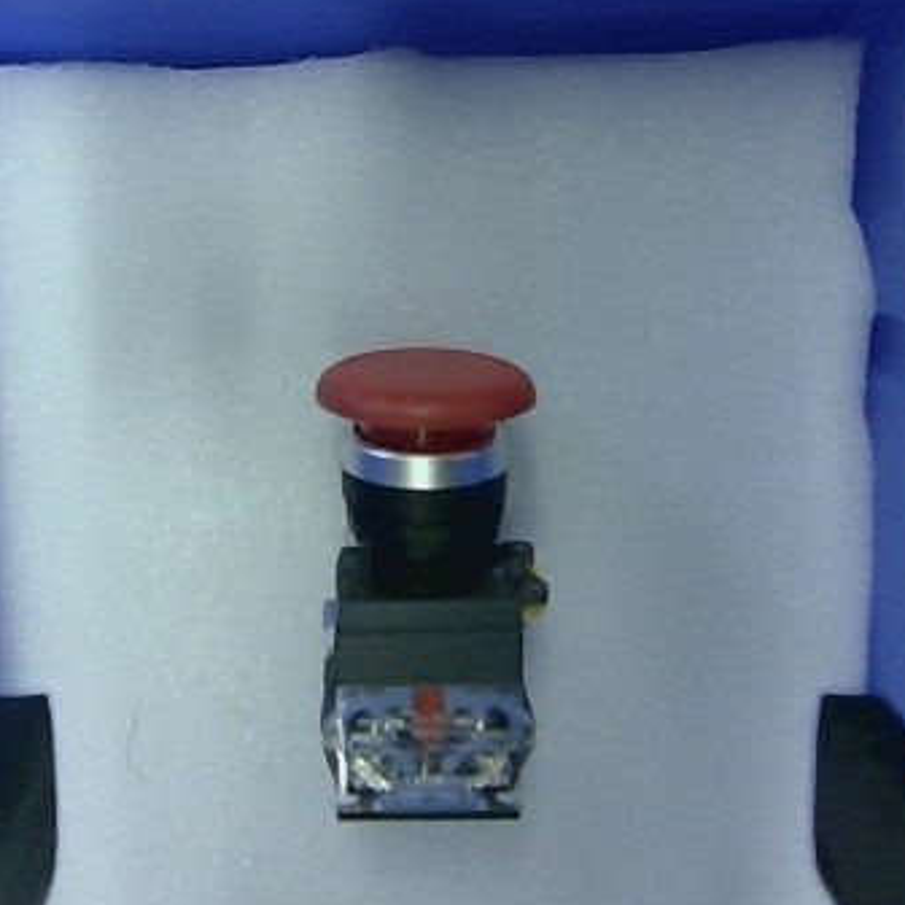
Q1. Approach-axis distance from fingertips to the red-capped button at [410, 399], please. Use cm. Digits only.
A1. 5.0

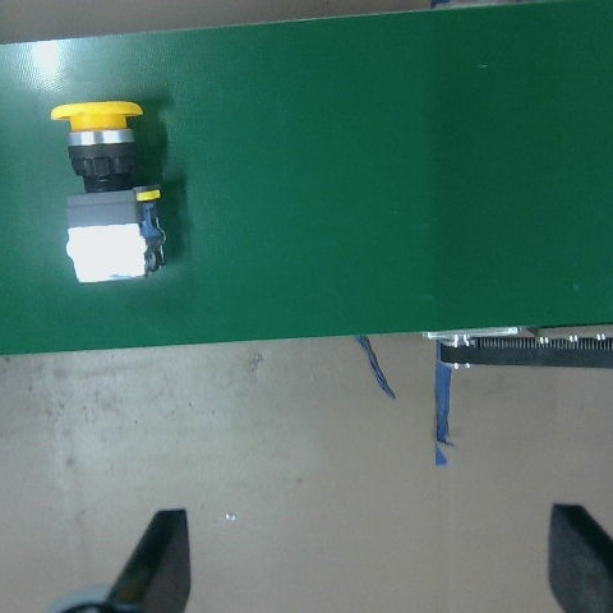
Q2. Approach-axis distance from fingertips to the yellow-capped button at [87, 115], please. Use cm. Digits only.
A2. 12.4

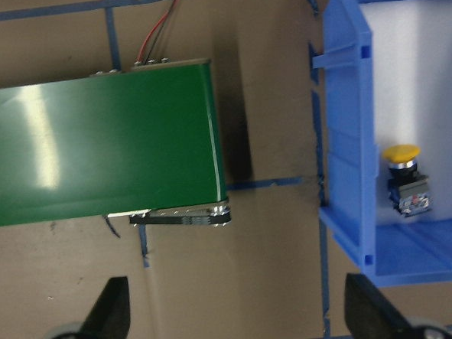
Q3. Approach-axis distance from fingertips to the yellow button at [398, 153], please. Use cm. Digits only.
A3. 24.7

